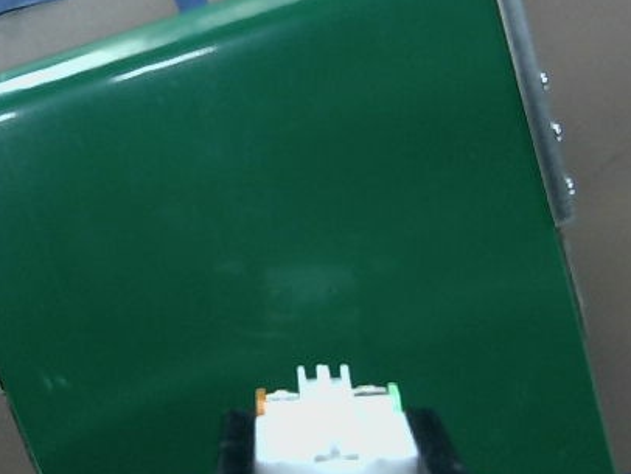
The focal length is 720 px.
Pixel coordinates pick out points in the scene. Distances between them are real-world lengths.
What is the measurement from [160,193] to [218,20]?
4.5cm

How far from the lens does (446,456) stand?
0.14 m

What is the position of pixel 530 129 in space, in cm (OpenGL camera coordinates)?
(5.3, 2.7, -18.0)

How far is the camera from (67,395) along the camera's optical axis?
0.19 m

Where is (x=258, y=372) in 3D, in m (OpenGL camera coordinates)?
(-0.015, -0.036, -0.193)

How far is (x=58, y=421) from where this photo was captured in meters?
0.19

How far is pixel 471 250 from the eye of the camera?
0.19 meters

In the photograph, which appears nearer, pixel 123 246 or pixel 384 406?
pixel 384 406

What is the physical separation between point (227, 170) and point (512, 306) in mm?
82

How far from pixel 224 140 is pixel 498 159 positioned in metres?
0.07

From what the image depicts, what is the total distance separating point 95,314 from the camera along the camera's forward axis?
18.6 cm

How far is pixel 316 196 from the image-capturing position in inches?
7.18

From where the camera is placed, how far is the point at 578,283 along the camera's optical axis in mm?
266

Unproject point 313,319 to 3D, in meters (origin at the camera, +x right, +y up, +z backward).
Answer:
(-0.001, -0.021, -0.190)

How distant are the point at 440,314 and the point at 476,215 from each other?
0.091ft

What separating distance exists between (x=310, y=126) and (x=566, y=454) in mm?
113

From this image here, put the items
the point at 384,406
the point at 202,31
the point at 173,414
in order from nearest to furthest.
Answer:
the point at 384,406 < the point at 202,31 < the point at 173,414

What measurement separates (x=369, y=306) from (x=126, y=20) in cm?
12.8

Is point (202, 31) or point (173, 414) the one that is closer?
point (202, 31)

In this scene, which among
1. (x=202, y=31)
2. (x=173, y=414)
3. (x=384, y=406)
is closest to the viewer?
(x=384, y=406)

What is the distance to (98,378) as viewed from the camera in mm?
190

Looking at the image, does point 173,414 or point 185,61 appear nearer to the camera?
point 185,61

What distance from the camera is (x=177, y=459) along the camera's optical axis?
0.647 feet
